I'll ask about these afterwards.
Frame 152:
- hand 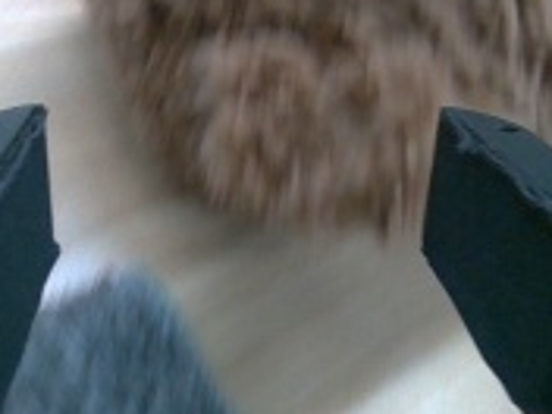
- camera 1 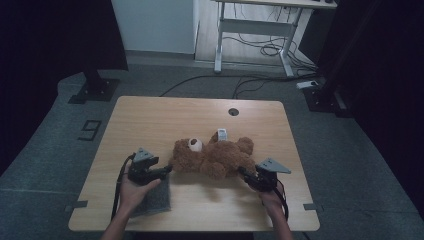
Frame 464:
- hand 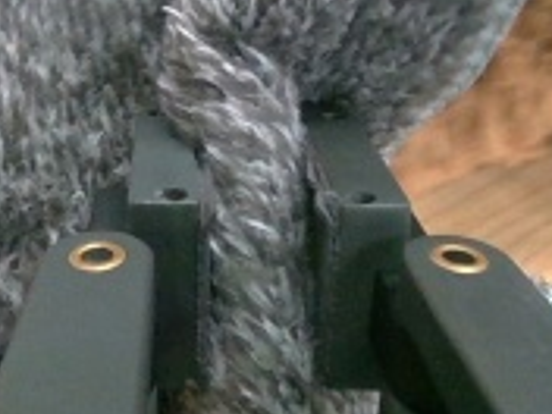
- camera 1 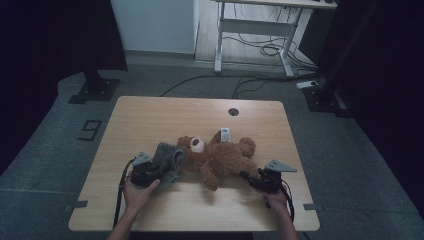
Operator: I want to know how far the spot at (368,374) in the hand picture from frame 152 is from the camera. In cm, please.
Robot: 19.0 cm.
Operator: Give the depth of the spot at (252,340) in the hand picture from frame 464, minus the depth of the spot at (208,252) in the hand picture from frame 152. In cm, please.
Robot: -10.6 cm.
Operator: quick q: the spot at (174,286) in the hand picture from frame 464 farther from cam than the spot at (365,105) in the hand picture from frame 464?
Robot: No.
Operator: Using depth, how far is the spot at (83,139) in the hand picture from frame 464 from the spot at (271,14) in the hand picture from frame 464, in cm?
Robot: 4.6 cm.
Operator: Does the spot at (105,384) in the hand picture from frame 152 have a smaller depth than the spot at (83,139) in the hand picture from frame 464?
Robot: No.
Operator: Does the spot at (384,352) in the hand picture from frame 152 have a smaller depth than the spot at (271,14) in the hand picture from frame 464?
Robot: No.
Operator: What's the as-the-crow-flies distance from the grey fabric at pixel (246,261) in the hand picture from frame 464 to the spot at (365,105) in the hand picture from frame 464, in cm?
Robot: 3.9 cm.
